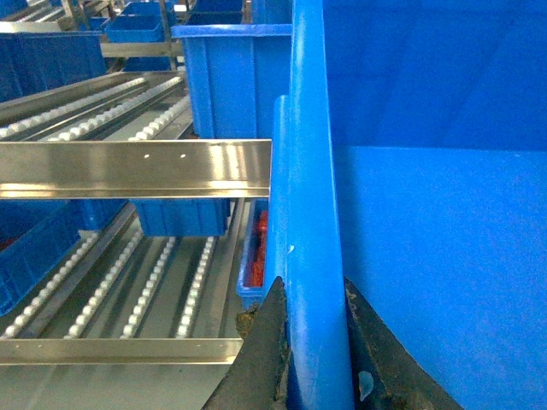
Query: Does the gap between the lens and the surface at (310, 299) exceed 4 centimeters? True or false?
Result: True.
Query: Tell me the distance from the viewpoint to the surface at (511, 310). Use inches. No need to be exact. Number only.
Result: 10
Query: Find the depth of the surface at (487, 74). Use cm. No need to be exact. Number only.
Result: 26
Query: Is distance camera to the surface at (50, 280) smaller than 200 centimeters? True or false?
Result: True.
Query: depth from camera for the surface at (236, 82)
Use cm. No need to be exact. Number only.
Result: 52
